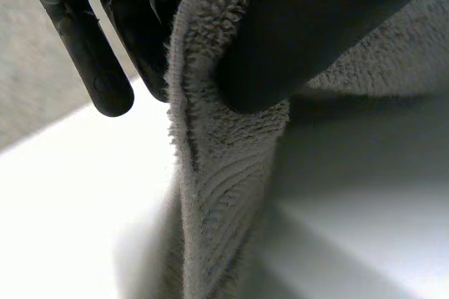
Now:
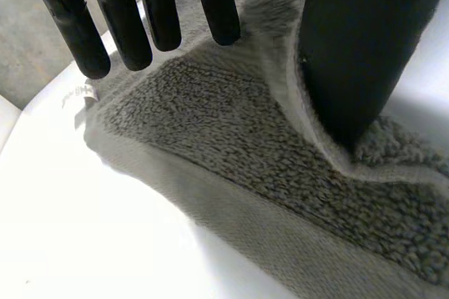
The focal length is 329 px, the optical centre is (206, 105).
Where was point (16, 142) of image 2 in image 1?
out of view
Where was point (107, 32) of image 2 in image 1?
out of view
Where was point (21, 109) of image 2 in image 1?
out of view
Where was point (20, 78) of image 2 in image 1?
out of view
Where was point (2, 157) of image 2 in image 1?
out of view
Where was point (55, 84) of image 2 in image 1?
out of view
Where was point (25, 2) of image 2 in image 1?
out of view
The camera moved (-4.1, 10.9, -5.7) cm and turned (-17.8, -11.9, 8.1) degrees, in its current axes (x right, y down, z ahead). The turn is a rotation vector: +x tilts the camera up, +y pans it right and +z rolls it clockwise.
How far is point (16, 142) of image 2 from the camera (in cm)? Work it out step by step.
Match in image 1: out of view, so can't triangulate
Depth by eye ~ 50.3 cm
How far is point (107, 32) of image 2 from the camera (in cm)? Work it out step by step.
Match in image 1: out of view, so can't triangulate
Depth by eye ~ 68.1 cm
